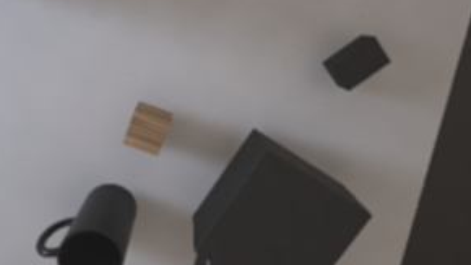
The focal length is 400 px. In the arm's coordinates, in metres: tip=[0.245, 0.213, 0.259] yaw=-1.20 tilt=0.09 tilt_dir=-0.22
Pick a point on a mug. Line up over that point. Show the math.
Mug: at (91, 249)
Where the gripper would land: (193, 101)
Gap right in the picture: about -0.124 m
Gap up in the picture: about -0.166 m
Picture right, in the arm's axes = (cos(yaw), sin(yaw)) = (cos(-1.20), sin(-1.20)) = (0.362, -0.932)
Picture up, in the arm's axes = (-sin(yaw), cos(yaw)) = (0.932, 0.362)
Move = gap right * picture right + gap up * picture up = -0.124 * (0.362, -0.932) + (-0.166) * (0.932, 0.362) = (-0.200, 0.055) m
New position = tip + move = (0.245, 0.213) + (-0.200, 0.055) = (0.045, 0.268) m
Distance to move = sqrt((-0.200)^2 + 0.055^2) = 0.207 m
Lined up before moving (within 0.02 m)? 0.207 >= 0.02, so no
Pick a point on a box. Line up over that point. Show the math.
Box: at (278, 220)
Where the gripper would land: (193, 101)
Gap right in the picture: about 0.090 m
Gap up in the picture: about -0.116 m
Picture right, in the arm's axes = (cos(yaw), sin(yaw)) = (cos(-1.20), sin(-1.20)) = (0.362, -0.932)
Picture up, in the arm's axes = (-sin(yaw), cos(yaw)) = (0.932, 0.362)
Move = gap right * picture right + gap up * picture up = 0.090 * (0.362, -0.932) + (-0.116) * (0.932, 0.362) = (-0.076, -0.126) m
New position = tip + move = (0.245, 0.213) + (-0.076, -0.126) = (0.169, 0.087) m
Distance to move = sqrt((-0.076)^2 + (-0.126)^2) = 0.147 m
Lined up before moving (within 0.02 m)? 0.147 >= 0.02, so no
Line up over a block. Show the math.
Block: at (148, 129)
Where the gripper would land: (193, 101)
Gap right in the picture: about -0.053 m
Gap up in the picture: about -0.022 m
Picture right, in the arm's axes = (cos(yaw), sin(yaw)) = (cos(-1.20), sin(-1.20)) = (0.362, -0.932)
Picture up, in the arm's axes = (-sin(yaw), cos(yaw)) = (0.932, 0.362)
Move = gap right * picture right + gap up * picture up = -0.053 * (0.362, -0.932) + (-0.022) * (0.932, 0.362) = (-0.040, 0.041) m
New position = tip + move = (0.245, 0.213) + (-0.040, 0.041) = (0.205, 0.254) m
Distance to move = sqrt((-0.040)^2 + 0.041^2) = 0.057 m
Lined up before moving (within 0.02 m)? 0.057 >= 0.02, so no
